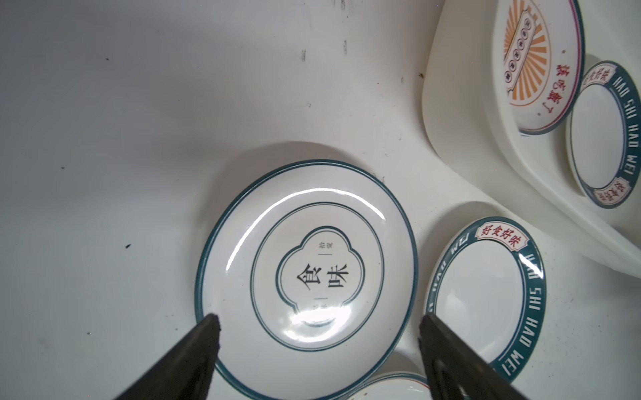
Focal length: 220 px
Determine whether pixel <391, 199> or pixel <187, 262> is closer to the camera. Answer: pixel <187, 262>
In this picture, how far from the camera is pixel <376, 101>? Answer in cm. Answer: 20.8 cm
Has pixel <58, 134> got more than 30 cm of space between it and the camera? Answer: no
Give me the depth of pixel <54, 21>. Answer in cm. Answer: 13.7 cm
Give me the depth of pixel <373, 81>. Answer in cm. Answer: 20.6 cm
